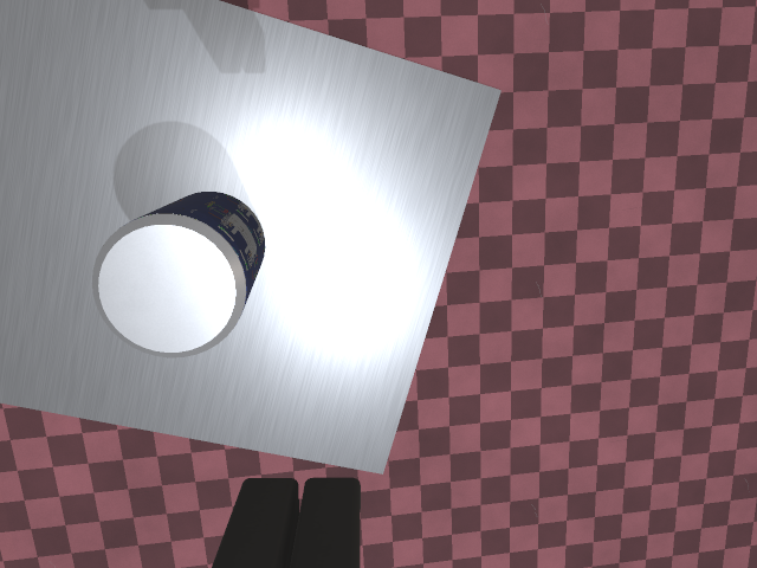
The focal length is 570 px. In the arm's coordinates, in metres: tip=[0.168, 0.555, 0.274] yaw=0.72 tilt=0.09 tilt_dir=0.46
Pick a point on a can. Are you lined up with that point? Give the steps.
Can: pixel (180, 275)
Spot straight below the gripper: (308, 239)
Error right in the image ≈ -0.055 m
Error up in the image ≈ 0.006 m (as if seen from straight overhead; perspective puts the point's pixel below the landing spot)
Image right, in the arm's axes = (cos(yaw), sin(yaw)) = (cos(0.72), sin(0.72)) = (0.752, 0.659)
Image up, in the arm's axes = (-sin(yaw), cos(yaw)) = (-0.659, 0.752)
Move = error right · image right + error up · image up = -0.055 · (0.752, 0.659) + 0.006 · (-0.659, 0.752) = (-0.045, -0.032) m
Goal = tip + move = (0.168, 0.555) + (-0.045, -0.032) = (0.123, 0.523) m
Distance to move = √((-0.045)² + (-0.032)²) = 0.055 m
Lined up (within 0.02 m)? 0.055 ≥ 0.02, so no
